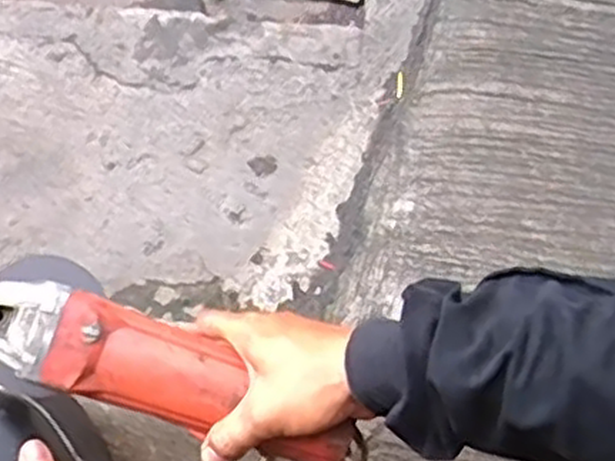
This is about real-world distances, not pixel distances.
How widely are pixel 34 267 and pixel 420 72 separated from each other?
0.477 meters

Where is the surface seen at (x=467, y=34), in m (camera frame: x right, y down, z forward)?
(0.169, -0.207, 0.862)

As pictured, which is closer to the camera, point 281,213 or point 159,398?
point 159,398

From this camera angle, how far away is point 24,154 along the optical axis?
34.43 inches

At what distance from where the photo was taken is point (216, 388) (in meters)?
0.505

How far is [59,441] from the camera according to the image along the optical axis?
56.6 centimetres

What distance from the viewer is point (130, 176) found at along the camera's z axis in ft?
2.854

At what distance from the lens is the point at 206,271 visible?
84.8 cm

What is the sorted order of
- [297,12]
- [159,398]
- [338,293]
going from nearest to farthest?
[159,398] → [338,293] → [297,12]

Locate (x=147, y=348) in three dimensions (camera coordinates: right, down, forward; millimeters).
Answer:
(-103, 76, 511)

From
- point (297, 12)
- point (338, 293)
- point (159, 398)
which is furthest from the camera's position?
point (297, 12)

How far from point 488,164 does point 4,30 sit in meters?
0.554

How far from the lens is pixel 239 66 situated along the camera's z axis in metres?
0.885

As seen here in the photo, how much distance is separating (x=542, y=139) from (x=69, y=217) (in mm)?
501

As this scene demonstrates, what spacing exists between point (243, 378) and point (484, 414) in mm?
154

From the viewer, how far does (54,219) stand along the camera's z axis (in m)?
0.864

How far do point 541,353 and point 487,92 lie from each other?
464 mm

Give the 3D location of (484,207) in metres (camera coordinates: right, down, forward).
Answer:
(0.170, -0.022, 0.783)

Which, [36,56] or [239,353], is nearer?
[239,353]

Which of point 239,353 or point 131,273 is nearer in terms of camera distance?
point 239,353

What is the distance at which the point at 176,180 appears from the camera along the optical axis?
0.868 meters

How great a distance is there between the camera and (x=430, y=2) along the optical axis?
901 millimetres

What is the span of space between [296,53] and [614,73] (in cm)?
33.1
